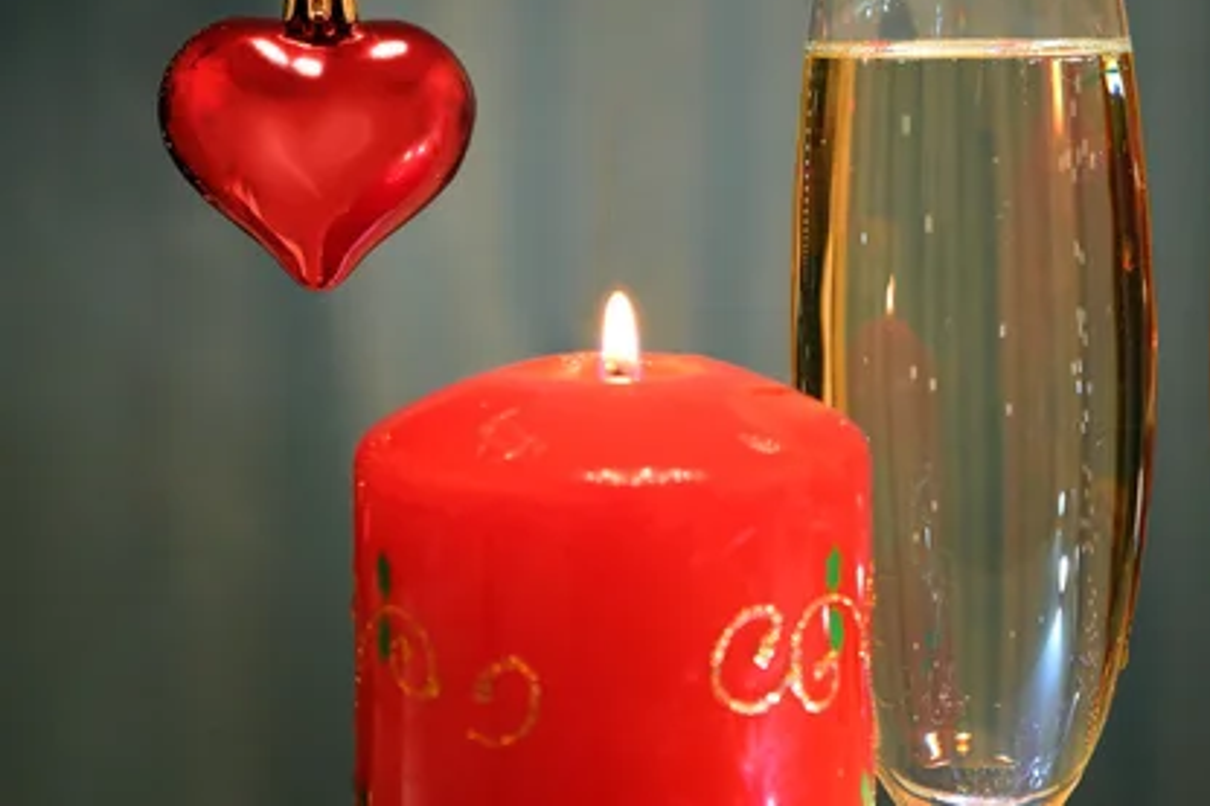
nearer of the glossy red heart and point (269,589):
glossy red heart
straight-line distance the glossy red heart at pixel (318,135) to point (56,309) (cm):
9.2
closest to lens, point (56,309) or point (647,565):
point (647,565)
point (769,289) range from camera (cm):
65.4
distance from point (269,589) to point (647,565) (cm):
16.9
